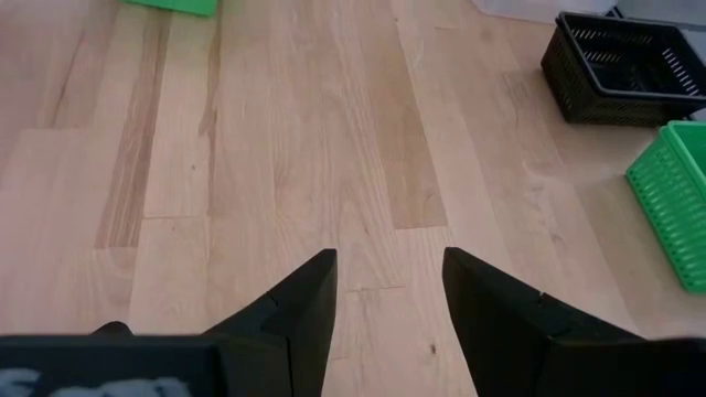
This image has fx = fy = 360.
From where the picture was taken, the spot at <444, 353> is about 247 mm away.
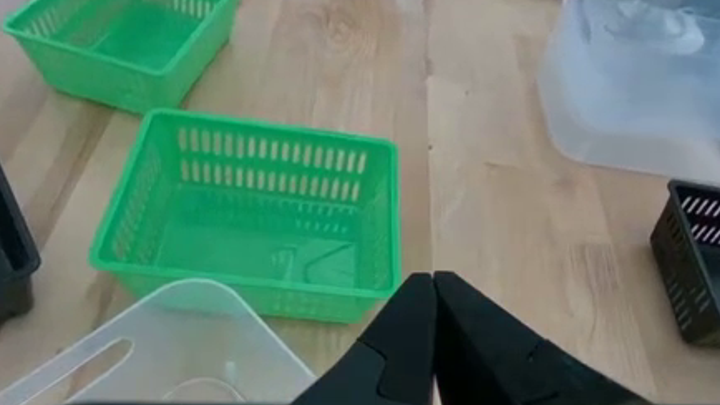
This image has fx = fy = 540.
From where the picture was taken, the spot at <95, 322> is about 291 mm away.
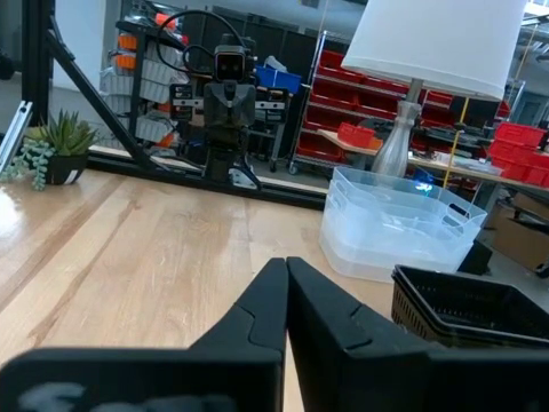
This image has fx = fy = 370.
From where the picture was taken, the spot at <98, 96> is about 674 mm away.
